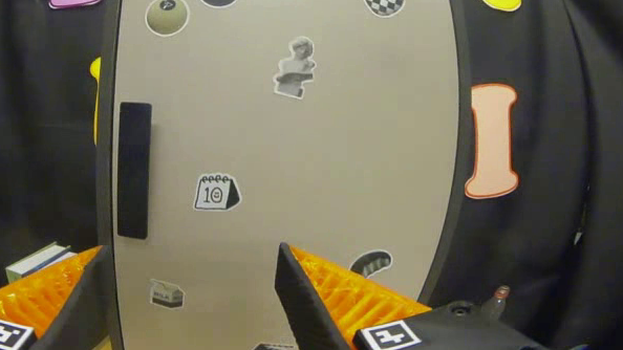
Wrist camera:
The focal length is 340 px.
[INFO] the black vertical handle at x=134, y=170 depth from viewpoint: 28 cm
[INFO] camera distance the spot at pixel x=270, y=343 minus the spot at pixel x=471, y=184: -38 cm
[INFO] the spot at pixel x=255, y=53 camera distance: 29 cm
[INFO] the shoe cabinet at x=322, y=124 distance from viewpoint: 32 cm
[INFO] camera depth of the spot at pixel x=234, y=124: 31 cm
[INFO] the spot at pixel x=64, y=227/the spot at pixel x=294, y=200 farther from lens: The spot at pixel x=64, y=227
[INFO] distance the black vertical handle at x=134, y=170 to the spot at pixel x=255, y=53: 17 cm
